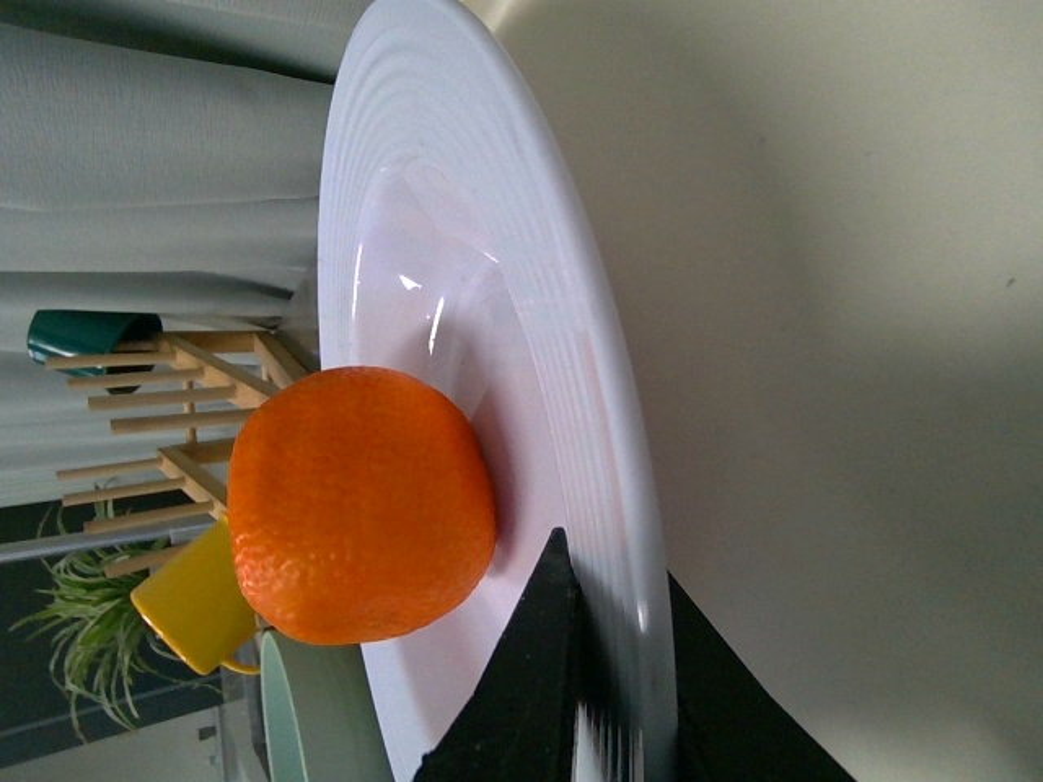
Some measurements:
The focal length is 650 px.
Planning a pinch grasp on the orange: how wide is it? Answer in a sentence.

From the image, the width of the orange is estimated at 60 mm.

Which lies at a shorter distance from the camera: the plate located at (462, 276) or the orange? Answer in a sentence.

The nearer to the camera, of the plate located at (462, 276) and the orange, is the orange.

need distance the plate located at (462, 276) to the orange located at (364, 514)
Answer in a sentence.

The segment joining the plate located at (462, 276) and the orange located at (364, 514) has a length of 67 mm.

